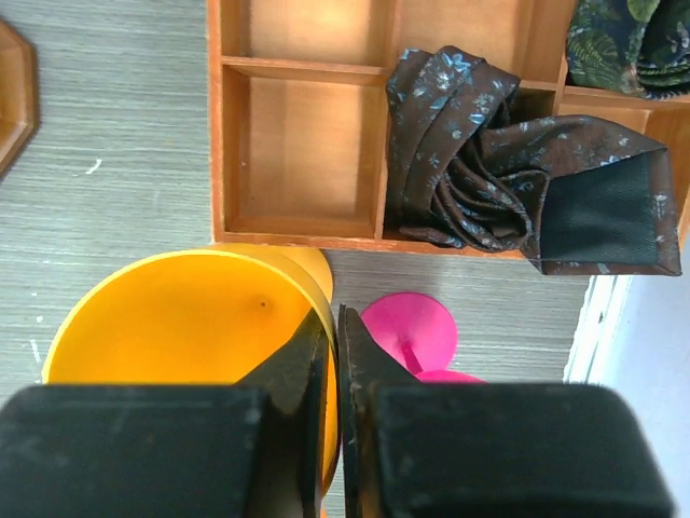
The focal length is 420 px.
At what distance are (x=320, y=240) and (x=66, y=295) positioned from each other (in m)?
0.18

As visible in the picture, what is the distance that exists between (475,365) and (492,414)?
0.964 ft

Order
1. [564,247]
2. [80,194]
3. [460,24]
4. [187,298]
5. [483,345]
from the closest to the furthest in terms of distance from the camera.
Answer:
[187,298]
[564,247]
[460,24]
[80,194]
[483,345]

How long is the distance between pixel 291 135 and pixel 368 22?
0.08 meters

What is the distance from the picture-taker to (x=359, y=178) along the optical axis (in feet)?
0.85

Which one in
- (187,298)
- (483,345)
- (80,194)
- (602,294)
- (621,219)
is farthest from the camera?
(602,294)

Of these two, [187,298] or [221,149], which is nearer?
[187,298]

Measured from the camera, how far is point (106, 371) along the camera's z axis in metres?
0.12

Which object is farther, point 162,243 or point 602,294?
point 602,294

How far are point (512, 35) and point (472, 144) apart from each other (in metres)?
0.09

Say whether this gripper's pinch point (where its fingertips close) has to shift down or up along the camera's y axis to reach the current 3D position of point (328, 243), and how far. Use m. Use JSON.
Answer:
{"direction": "up", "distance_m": 0.029}

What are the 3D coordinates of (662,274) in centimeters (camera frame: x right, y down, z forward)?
(14.3, 0.5, 18.5)

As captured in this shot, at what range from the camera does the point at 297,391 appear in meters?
0.07

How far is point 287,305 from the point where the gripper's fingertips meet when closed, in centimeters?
2.2

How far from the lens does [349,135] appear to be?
253 millimetres

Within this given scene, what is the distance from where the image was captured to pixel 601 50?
0.617 ft

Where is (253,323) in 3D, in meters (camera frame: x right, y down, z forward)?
(-0.033, 0.023, 0.164)

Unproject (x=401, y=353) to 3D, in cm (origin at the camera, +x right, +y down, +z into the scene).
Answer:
(4.3, 6.2, 29.4)

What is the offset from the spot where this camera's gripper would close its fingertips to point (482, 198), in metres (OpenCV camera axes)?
(0.071, -0.049, 0.053)

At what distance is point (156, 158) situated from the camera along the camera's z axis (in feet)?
0.84

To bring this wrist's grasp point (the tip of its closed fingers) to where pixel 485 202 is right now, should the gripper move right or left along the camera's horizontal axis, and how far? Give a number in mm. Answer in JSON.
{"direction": "right", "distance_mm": 74}

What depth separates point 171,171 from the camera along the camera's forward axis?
0.26 m

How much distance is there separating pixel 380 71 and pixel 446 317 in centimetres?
16.7

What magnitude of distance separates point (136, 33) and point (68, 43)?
3.9 centimetres

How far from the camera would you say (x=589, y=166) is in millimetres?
192

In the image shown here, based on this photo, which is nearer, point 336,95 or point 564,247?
point 564,247

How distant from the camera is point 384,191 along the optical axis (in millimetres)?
219
